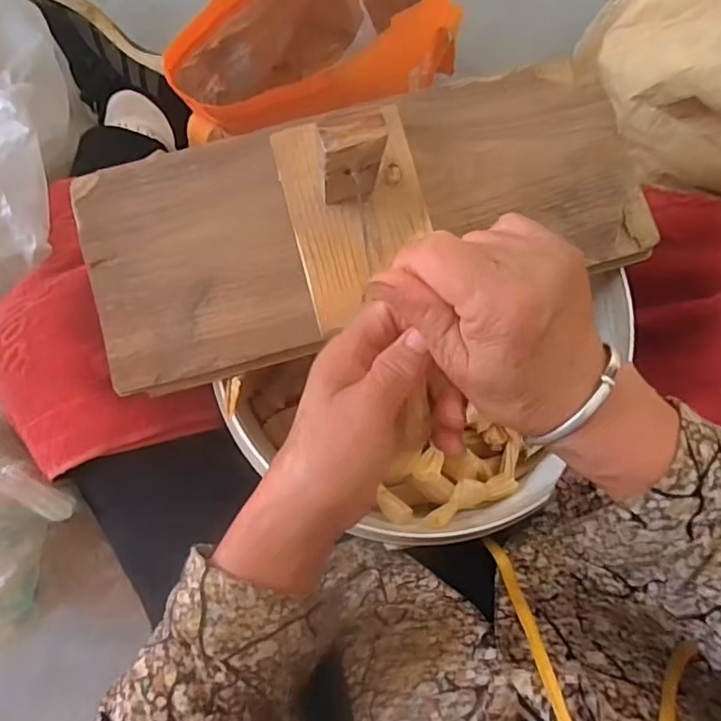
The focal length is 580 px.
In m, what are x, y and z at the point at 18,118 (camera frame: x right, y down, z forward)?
(-0.283, -0.200, 0.481)

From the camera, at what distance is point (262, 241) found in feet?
1.300

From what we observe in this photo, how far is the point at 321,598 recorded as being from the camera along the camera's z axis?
0.309 m

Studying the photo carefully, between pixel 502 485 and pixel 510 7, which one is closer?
pixel 502 485

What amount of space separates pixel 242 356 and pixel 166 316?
0.059 m

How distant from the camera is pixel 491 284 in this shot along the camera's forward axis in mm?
237

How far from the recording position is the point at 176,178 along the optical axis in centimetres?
41.5

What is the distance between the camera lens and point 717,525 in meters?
0.261

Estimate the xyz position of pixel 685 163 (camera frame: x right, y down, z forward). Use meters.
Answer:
(0.307, -0.186, 0.549)

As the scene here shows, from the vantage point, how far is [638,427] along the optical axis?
0.877 ft

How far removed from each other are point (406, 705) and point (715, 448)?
0.665 feet

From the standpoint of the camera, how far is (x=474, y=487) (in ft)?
1.424

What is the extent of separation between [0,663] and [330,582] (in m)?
0.528

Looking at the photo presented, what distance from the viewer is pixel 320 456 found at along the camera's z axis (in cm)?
26.2

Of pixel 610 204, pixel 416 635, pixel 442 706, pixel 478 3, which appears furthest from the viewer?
pixel 478 3

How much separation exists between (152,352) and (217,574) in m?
0.176

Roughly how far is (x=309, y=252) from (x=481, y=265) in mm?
169

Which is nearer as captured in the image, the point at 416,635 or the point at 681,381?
the point at 416,635

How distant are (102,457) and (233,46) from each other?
0.422m

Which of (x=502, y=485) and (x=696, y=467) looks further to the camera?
(x=502, y=485)

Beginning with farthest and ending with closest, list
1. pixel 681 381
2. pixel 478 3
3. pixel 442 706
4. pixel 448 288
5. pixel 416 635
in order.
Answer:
pixel 478 3 > pixel 681 381 > pixel 416 635 > pixel 442 706 > pixel 448 288

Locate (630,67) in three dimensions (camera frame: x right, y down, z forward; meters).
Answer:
(0.250, -0.271, 0.537)

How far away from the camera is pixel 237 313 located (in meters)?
0.396
